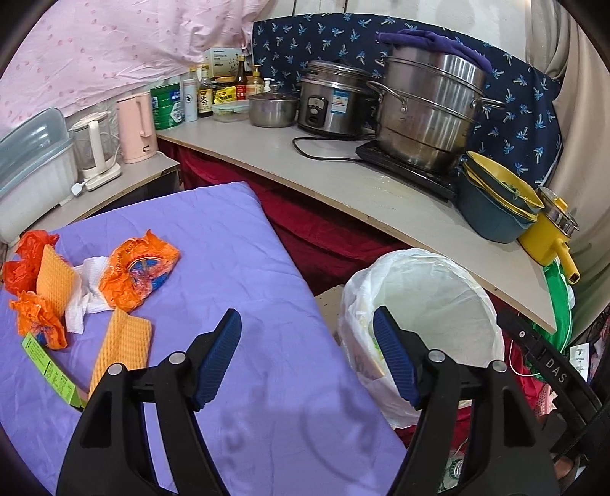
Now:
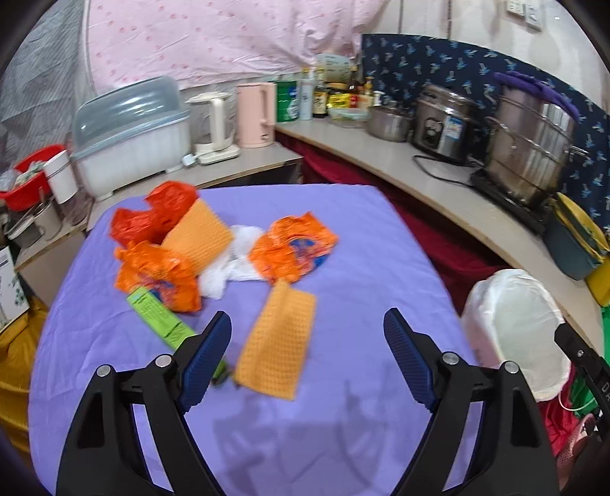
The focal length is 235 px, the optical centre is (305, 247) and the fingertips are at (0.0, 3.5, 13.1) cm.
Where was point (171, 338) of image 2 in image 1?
[47, 375]
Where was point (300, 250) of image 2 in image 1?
[141, 272]
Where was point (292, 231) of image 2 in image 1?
[134, 254]
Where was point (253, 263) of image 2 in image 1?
[103, 294]
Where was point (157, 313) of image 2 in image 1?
[37, 354]
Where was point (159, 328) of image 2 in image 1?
[40, 367]
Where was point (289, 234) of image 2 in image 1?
[131, 258]
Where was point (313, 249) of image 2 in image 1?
[154, 269]
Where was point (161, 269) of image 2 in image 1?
[34, 314]
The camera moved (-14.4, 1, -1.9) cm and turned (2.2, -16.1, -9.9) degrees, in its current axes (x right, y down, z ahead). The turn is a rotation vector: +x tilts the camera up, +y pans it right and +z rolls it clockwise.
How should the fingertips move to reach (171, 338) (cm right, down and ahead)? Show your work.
Same point in image 1: (47, 375)
Lens distortion: too large to triangulate
Depth ≈ 19.9 cm
Right of the camera ≈ -13.8 cm
Down from the camera ≈ 9.4 cm
Offset = (right, down, depth) - fingertips = (-13.8, 9.4, 19.9) - (0.0, 3.5, 13.1) = (-13.8, 5.9, 6.8) cm
Between the fingers? no
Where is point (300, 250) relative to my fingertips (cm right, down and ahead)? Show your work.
Same point in image 1: (141, 272)
Lens distortion: too large to triangulate
Depth ≈ 34.4 cm
Right of the camera = (x - centre x) · depth / focal length = (300 - 305) · 34.4 / 235 = -0.7 cm
Down from the camera = (y - centre y) · depth / focal length = (250 - 247) · 34.4 / 235 = 0.4 cm
Offset = (right, down, depth) - fingertips = (-0.7, 0.4, 34.4) - (0.0, 3.5, 13.1) = (-0.7, -3.1, 21.3) cm
Between the fingers? no
